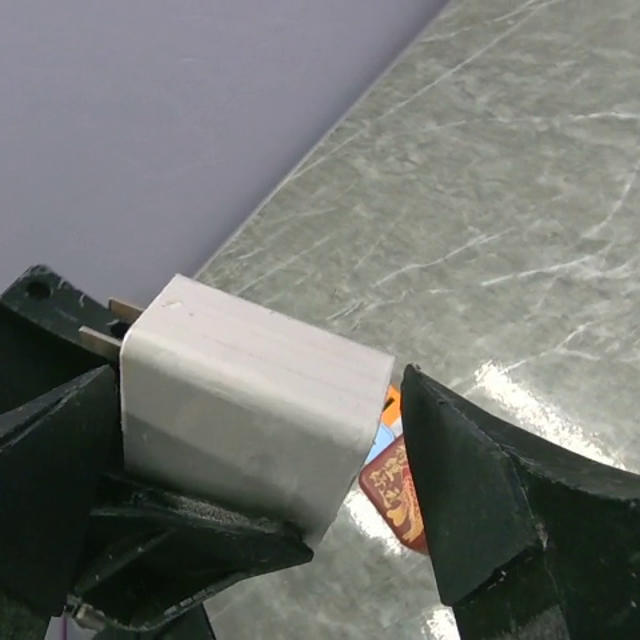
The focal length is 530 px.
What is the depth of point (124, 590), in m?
0.158
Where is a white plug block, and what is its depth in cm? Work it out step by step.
Location: (251, 406)
Edge pixels: (121, 362), (365, 456)
Apparent size = √((365 − 121)² + (456 − 362)²) = 261 px
Real size ≈ 5.4 cm
Depth = focal length × real size / apparent size = 530 × 5.4 / 261 = 11.0 cm
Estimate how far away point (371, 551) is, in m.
0.392
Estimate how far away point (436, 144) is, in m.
0.541
